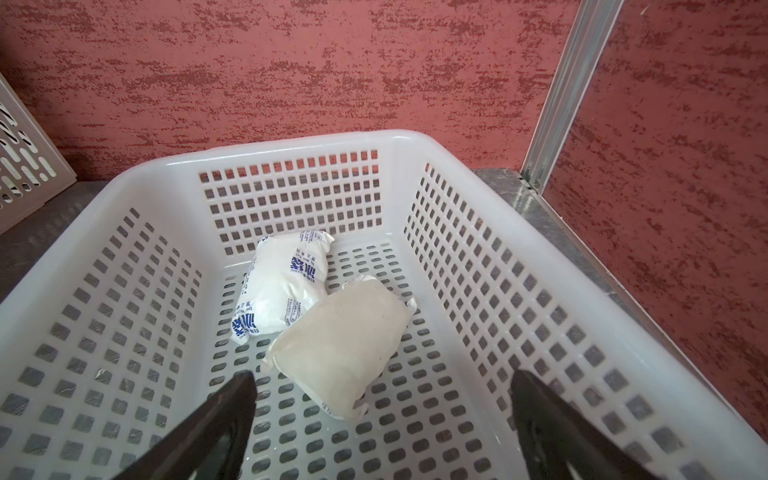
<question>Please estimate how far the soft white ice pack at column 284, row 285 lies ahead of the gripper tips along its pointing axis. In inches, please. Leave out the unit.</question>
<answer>4.5</answer>
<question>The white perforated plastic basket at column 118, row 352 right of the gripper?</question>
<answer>No</answer>
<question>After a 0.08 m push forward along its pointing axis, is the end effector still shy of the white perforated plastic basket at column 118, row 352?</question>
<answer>No</answer>
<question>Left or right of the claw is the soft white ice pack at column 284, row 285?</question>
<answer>left</answer>
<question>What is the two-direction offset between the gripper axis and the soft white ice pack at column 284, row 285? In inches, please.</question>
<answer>3.1 left, 1.7 down</answer>
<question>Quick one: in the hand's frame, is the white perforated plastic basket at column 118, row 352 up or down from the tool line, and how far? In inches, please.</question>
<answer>1.4 down</answer>
